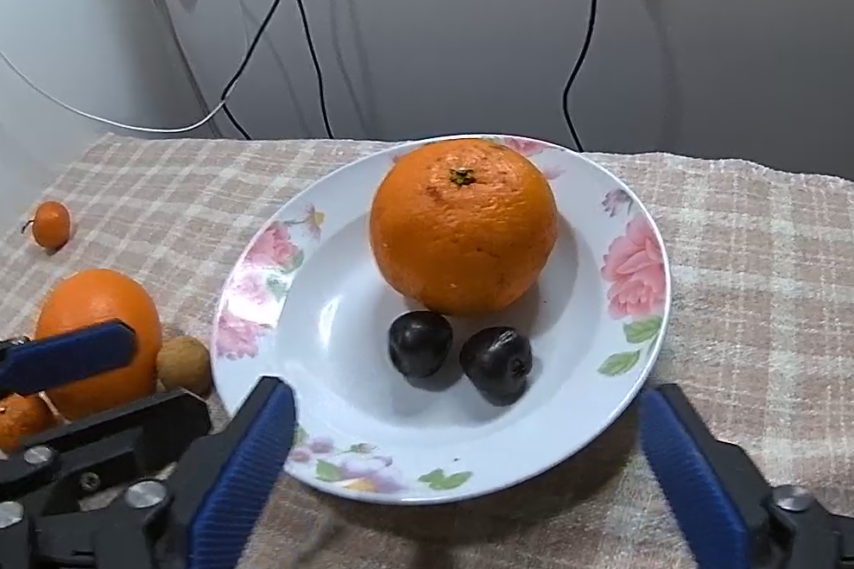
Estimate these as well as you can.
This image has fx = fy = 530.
Suppose the picture is drawn on a screen starting at its top row. Which shows up first, the small brown fruit at x=185, y=363 or the big orange at x=463, y=225?
=> the big orange
Should a rope on the small brown fruit at x=185, y=363 be pulled rightwards to centre it in the frame?
=> yes
If a detector's box for the small brown fruit at x=185, y=363 landed squarely on the big orange at x=463, y=225, is the box displaced to the right or left of where it belongs?
=> right
